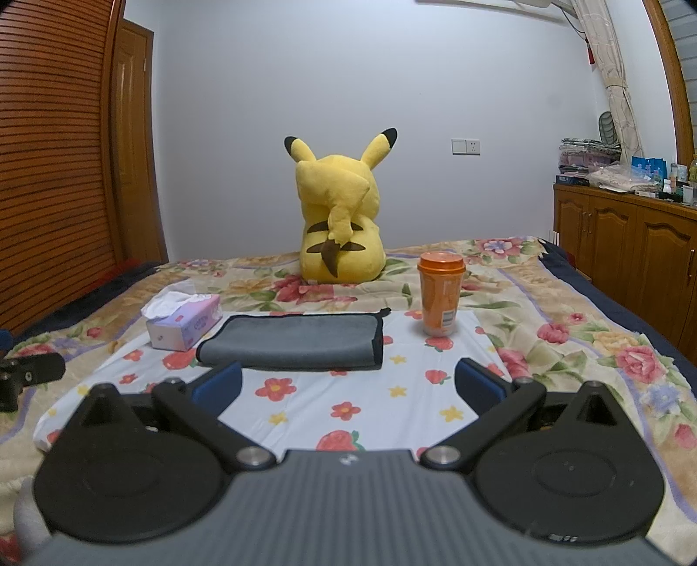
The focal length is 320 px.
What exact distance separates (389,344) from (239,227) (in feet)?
5.469

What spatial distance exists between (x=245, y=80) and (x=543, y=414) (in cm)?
213.2

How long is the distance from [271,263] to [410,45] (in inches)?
59.62

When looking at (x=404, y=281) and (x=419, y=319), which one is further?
(x=404, y=281)

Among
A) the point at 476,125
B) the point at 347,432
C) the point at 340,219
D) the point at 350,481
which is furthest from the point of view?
the point at 476,125

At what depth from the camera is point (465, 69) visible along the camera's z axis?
1507mm

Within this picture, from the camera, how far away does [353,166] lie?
2.827ft

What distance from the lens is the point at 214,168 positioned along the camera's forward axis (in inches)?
71.38

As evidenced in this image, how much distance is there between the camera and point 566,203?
155.7cm

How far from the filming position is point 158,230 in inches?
74.20

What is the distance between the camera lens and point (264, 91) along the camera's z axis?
1637mm

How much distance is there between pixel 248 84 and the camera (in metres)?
1.622

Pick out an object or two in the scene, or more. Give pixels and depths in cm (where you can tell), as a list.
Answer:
- floral bedspread [566,304]: 64.3 cm
- wooden cabinet [627,243]
- orange cup [439,294]: 51.9 cm

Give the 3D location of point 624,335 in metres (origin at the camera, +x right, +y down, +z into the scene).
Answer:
(0.558, 0.101, 0.476)

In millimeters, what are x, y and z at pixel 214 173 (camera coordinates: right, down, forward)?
(-863, -715, 1823)

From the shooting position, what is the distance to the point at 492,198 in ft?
5.784

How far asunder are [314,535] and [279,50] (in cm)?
214.2

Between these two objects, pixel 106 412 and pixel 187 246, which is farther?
pixel 187 246
